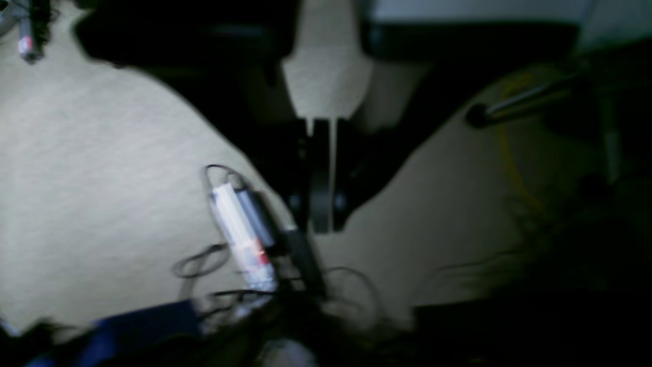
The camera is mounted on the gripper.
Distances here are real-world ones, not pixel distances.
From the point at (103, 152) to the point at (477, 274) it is 44.4 in.
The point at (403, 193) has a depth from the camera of 31.2 in.
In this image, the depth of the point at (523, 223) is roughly 29.2 in.
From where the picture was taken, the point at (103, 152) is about 32.2 in away.
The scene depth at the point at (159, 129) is 32.5 in.
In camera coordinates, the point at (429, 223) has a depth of 30.3 in.
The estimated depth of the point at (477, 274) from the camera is 29.0 in.
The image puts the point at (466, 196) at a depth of 30.3 in.
